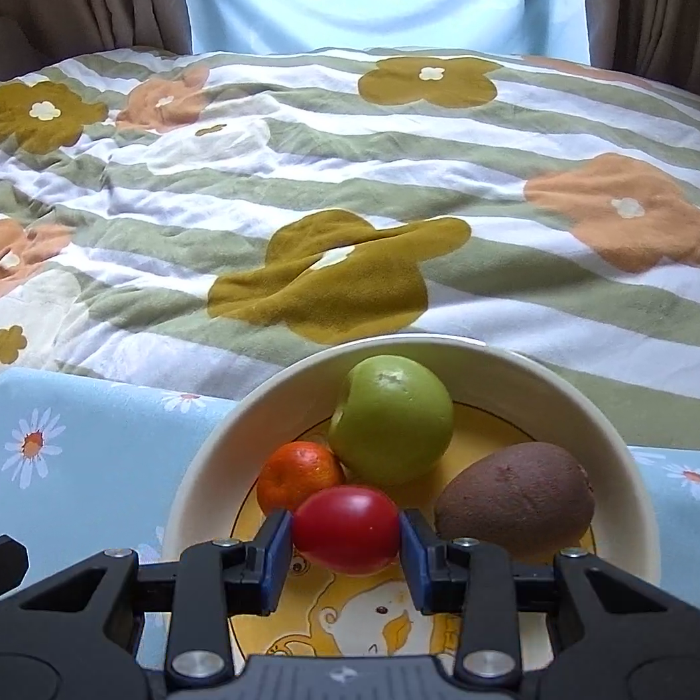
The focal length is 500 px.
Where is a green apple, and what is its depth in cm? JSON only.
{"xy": [392, 419], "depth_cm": 19.0}
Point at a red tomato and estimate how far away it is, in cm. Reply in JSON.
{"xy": [348, 529], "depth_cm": 13.2}
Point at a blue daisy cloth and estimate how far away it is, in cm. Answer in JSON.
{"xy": [75, 466], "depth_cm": 25.6}
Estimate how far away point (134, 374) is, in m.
0.513
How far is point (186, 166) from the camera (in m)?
0.745
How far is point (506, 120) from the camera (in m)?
0.680
